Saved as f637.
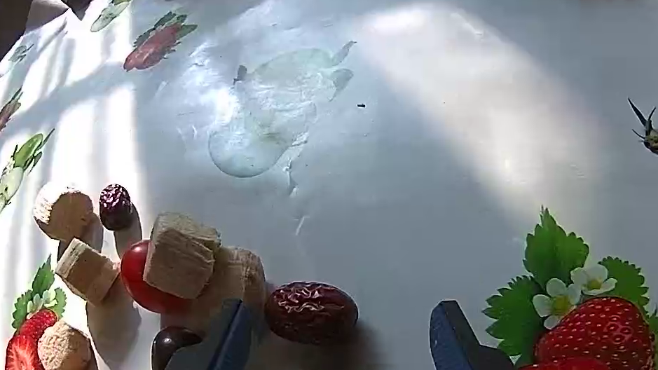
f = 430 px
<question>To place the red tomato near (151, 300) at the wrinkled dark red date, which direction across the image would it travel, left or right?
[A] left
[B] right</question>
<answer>[B]</answer>
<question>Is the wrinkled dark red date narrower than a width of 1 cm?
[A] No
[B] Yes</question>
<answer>[A]</answer>
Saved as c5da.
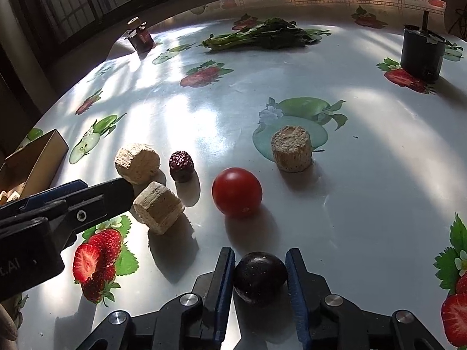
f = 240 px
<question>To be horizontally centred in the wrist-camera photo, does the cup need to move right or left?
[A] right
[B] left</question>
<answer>[B]</answer>
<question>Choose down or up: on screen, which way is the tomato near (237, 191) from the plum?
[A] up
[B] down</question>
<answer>[A]</answer>
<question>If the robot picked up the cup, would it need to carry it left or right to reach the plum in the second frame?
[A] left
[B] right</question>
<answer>[A]</answer>
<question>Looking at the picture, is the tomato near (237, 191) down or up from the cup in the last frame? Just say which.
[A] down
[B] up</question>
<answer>[A]</answer>
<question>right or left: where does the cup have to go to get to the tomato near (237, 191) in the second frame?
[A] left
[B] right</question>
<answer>[A]</answer>
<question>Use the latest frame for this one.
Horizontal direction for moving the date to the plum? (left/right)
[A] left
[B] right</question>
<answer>[B]</answer>
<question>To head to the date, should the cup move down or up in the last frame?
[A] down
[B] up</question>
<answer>[A]</answer>
